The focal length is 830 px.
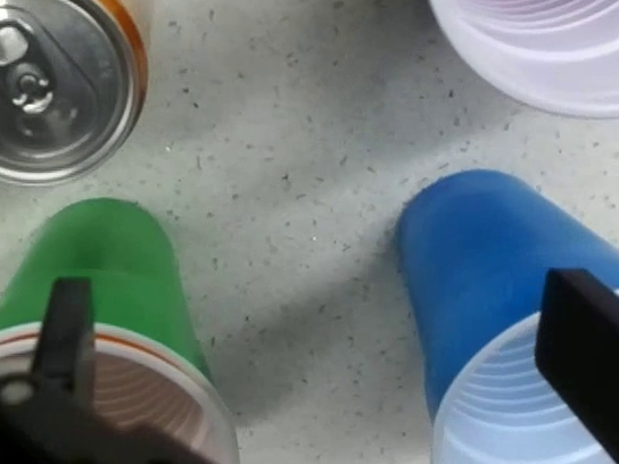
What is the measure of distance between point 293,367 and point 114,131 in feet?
0.623

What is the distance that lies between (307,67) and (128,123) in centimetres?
11.9

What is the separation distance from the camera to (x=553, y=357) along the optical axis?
6.58 inches

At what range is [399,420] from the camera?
1.279 ft

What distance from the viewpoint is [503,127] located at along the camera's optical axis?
1.092ft

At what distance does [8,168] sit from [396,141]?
6.63 inches

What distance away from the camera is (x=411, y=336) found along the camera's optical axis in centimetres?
37.0

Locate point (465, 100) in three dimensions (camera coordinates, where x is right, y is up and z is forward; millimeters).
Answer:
(57, 49, 326)

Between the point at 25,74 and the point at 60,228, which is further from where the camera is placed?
the point at 60,228

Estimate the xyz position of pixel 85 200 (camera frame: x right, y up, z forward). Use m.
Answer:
(-0.088, 0.012, 0.319)

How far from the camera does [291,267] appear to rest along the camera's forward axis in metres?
0.346

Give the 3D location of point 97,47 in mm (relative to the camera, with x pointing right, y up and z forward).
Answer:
(-50, 44, 193)

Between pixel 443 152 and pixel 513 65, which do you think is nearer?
pixel 513 65

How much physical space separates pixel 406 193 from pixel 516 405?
0.096m

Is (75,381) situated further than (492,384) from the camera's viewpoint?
No

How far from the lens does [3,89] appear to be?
0.192m

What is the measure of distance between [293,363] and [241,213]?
0.076 m

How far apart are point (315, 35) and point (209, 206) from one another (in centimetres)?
7.7

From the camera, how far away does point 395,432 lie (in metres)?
0.392

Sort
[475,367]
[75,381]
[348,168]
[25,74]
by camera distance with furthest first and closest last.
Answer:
[348,168]
[475,367]
[25,74]
[75,381]

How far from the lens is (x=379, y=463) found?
0.399m

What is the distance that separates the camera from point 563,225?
0.284m

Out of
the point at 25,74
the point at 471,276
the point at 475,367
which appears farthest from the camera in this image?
the point at 471,276
